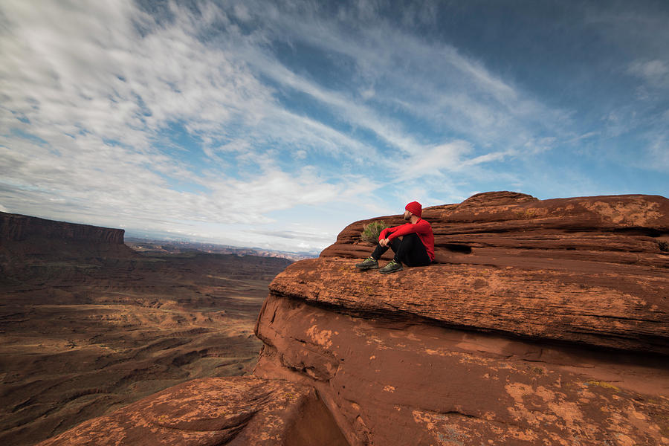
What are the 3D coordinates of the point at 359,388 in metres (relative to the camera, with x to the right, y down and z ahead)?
(0.49, 3.28, 4.96)

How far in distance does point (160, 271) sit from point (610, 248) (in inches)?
3646

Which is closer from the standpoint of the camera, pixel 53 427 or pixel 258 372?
pixel 258 372

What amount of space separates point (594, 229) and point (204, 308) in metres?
53.7

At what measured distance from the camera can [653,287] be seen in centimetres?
418

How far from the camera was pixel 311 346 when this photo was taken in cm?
641

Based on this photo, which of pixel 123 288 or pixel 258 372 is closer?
pixel 258 372

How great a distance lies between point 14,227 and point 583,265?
11018cm

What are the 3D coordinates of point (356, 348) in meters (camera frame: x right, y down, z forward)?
(0.49, 2.81, 5.59)

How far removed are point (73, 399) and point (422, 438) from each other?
24.3m

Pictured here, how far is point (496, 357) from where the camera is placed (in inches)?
189

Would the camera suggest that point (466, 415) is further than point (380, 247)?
No

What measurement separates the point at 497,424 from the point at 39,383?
28.2 metres

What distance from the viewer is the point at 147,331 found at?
3067cm

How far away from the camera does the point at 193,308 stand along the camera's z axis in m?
46.7

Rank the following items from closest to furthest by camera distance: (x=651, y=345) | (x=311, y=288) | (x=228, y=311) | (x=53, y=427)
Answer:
(x=651, y=345), (x=311, y=288), (x=53, y=427), (x=228, y=311)

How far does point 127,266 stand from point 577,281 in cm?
9859

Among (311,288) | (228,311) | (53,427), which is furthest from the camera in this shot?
(228,311)

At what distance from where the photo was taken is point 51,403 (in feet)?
52.8

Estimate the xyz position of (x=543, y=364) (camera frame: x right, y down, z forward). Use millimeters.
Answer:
(3768, 2559, 4527)

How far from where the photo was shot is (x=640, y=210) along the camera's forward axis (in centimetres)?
571

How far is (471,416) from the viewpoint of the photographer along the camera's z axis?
4.02 meters

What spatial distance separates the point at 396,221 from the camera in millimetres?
9188
